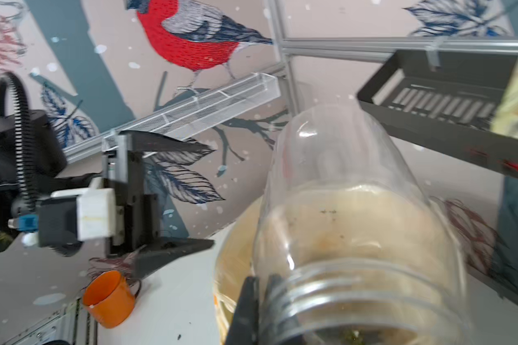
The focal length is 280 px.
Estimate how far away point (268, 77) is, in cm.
76.9
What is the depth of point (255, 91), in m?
0.777
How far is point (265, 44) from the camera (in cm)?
82.8
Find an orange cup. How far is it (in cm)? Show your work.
Position in the image: (109, 302)
Edge pixels: (94, 279), (125, 318)
Size in the image = sqrt((125 - 94)**2 + (318 - 279)**2) = 50 px
True size ~ 11.5 cm
Depth = focal length * true size / size in the image = 280 * 11.5 / 50 = 64.4 cm
